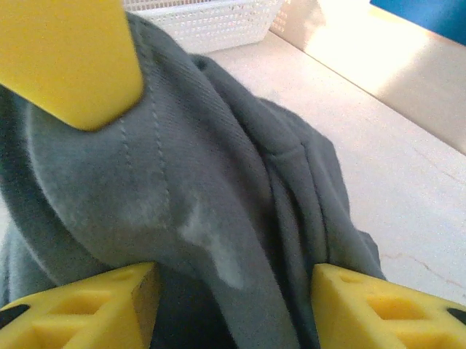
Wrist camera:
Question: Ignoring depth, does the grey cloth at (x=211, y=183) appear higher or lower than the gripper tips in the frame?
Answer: The grey cloth at (x=211, y=183) is higher in the frame.

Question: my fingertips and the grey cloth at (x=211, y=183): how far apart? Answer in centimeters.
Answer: Estimated at 4 cm.

